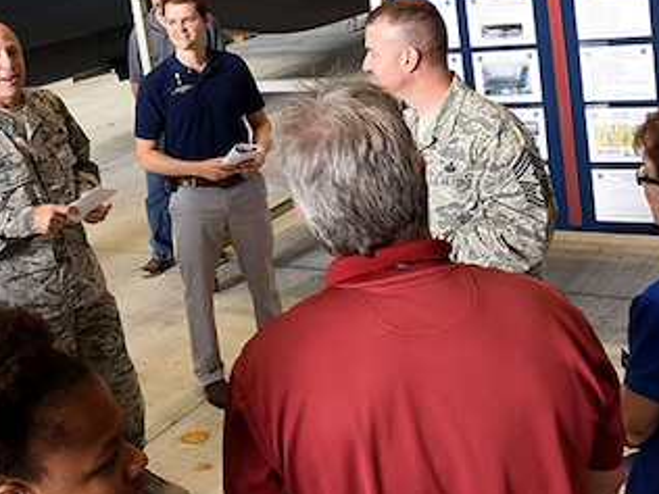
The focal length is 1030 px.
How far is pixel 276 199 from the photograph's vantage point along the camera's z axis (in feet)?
21.2

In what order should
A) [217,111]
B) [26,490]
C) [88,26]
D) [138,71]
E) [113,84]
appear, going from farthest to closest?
1. [113,84]
2. [88,26]
3. [138,71]
4. [217,111]
5. [26,490]

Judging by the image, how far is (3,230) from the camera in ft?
10.2

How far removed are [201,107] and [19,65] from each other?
940 millimetres

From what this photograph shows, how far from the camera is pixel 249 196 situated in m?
4.05

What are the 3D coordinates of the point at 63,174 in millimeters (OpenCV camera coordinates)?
(-878, -239, 3326)

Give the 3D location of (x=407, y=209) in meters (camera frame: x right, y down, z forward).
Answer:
(0.11, -0.06, 1.56)

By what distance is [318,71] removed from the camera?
10579 millimetres

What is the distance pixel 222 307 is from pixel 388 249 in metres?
3.61

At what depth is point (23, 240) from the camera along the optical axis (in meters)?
3.16

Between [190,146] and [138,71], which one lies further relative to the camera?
[138,71]

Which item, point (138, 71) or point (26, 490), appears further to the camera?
point (138, 71)

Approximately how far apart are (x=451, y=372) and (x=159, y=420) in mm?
2834

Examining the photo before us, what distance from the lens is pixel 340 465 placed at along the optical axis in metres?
1.48

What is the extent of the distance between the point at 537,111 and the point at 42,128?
7.23 ft

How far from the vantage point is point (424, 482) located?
1.50 meters

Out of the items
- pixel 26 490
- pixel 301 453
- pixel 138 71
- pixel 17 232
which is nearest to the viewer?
pixel 26 490

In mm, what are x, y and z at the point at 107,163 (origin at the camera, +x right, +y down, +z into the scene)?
(-1731, -647, 7872)

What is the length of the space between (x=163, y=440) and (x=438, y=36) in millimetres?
1984

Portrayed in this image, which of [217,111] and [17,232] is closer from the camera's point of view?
[17,232]

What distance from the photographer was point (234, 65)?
404 centimetres

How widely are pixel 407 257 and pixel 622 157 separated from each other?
10.2ft

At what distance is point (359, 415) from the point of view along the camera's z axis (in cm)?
145
